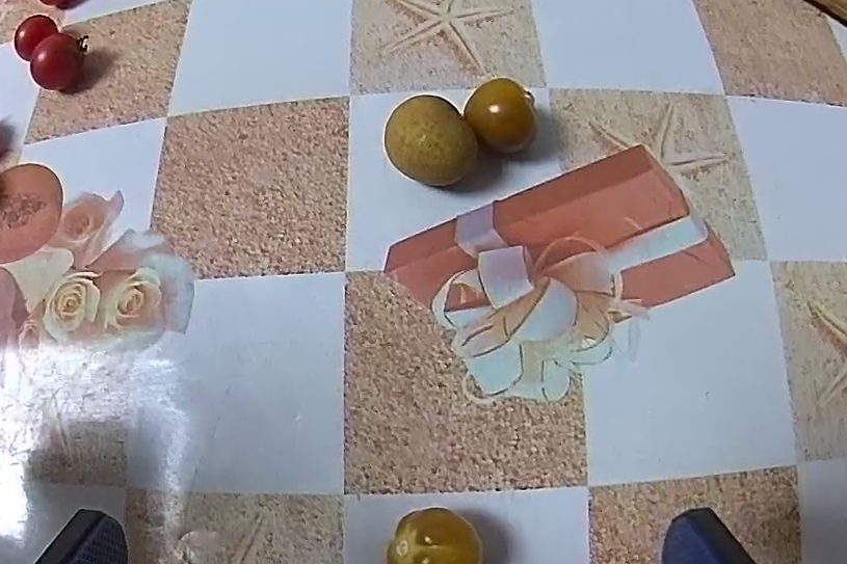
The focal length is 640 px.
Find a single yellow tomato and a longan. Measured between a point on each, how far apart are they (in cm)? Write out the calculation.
Single yellow tomato: at (434, 553), depth ≈ 14.5 cm
Longan: at (431, 140), depth ≈ 17.1 cm
Gap in the image plane ≈ 10.5 cm
Depth gap = 17.1 − 14.5 = 2.6 cm
Straight-line distance = √(gap in the image plane² + depth gap²) = √(10.5² + 2.6²) = 10.8 cm
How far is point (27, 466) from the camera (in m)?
0.179
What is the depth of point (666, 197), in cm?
18.3
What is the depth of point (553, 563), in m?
0.158
